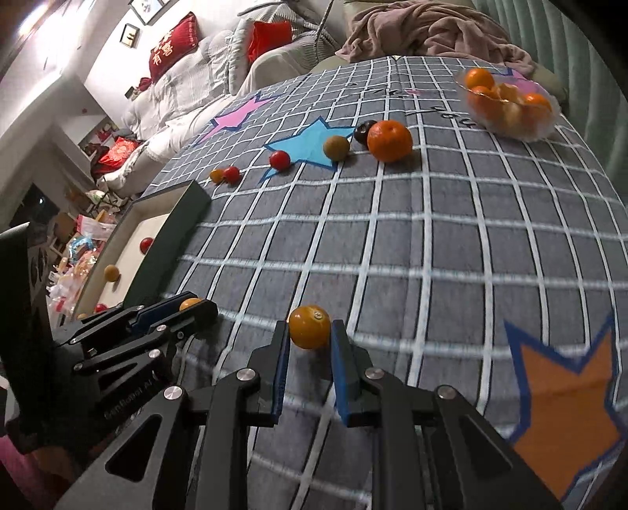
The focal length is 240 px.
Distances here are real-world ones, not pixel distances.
> how far between the point at (293, 230) and the point at (242, 332)
No need to be exact.
8 cm.
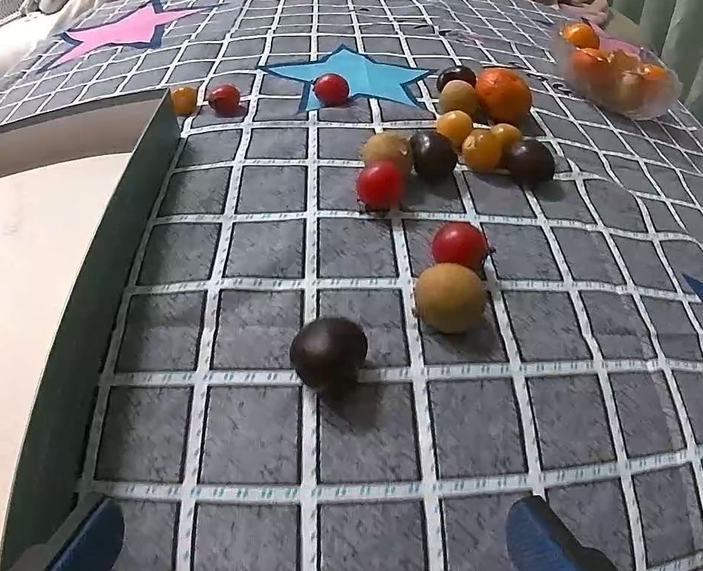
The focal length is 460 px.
> how far between the point at (321, 138) and the point at (145, 496)
No need to be exact.
21 cm.
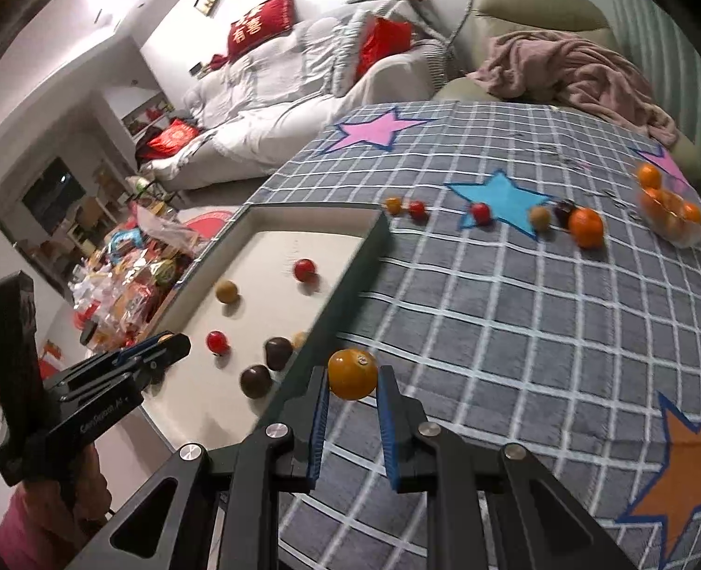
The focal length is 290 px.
> how far between the point at (227, 159) and the point at (368, 274)
No need to be exact.
169 cm.
